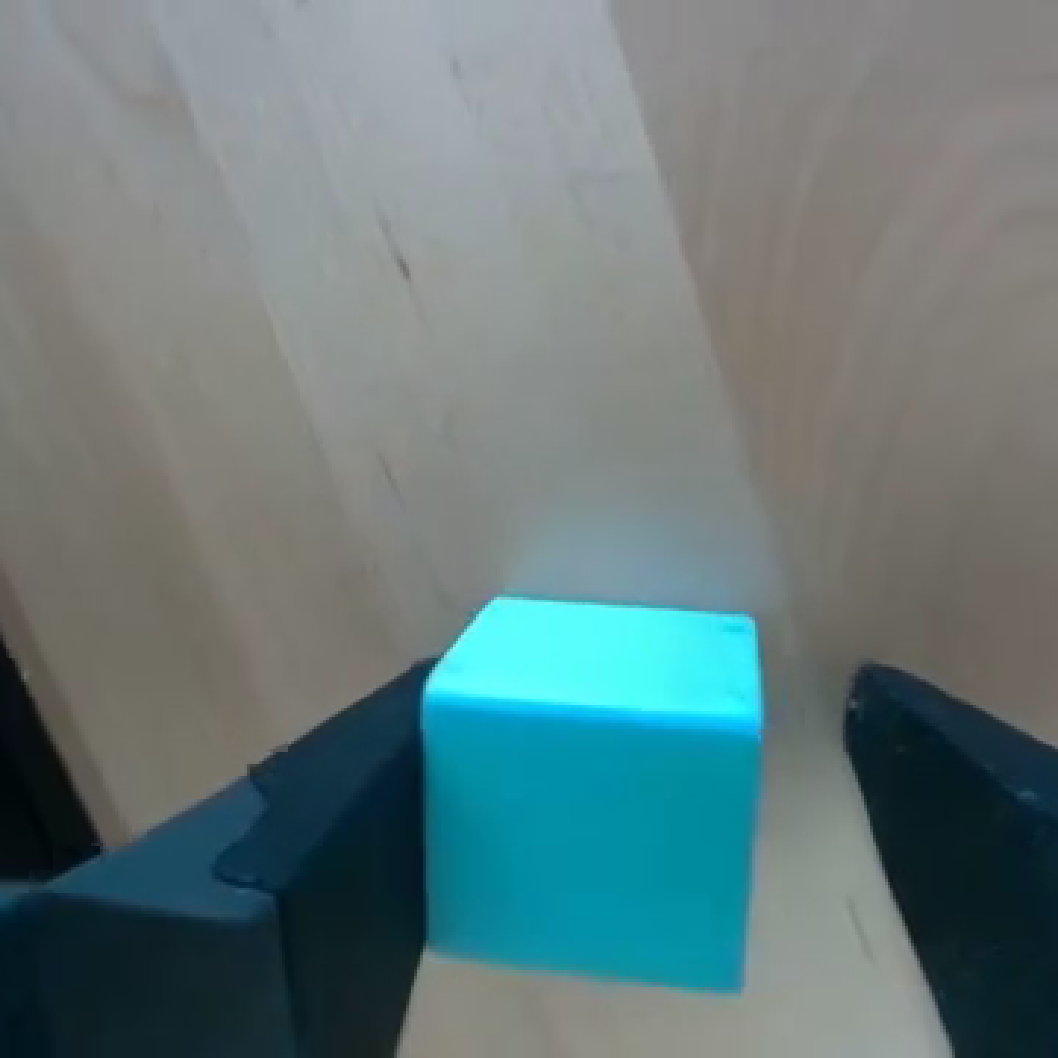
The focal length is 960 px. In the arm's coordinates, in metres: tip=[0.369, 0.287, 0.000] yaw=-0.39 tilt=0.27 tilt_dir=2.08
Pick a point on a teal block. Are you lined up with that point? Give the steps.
Teal block: at (595, 780)
Going straight down, the gripper lands at: (667, 707)
Offset right in the image ≈ -0.002 m
Offset up in the image ≈ 0.004 m
Image right, in the arm's axes = (cos(yaw), sin(yaw)) = (cos(-0.39), sin(-0.39)) = (0.925, -0.380)
Image up, in the arm's axes = (-sin(yaw), cos(yaw)) = (0.380, 0.925)
Move = offset right × image right + offset up × image up = -0.002 × (0.925, -0.380) + 0.004 × (0.380, 0.925) = (0.000, 0.004) m
Target = tip + move = (0.369, 0.287) + (0.000, 0.004) = (0.369, 0.291) m
Distance to move = √(0.000² + 0.004²) = 0.004 m
Lined up (within 0.02 m)? 0.004 < 0.02, so yes
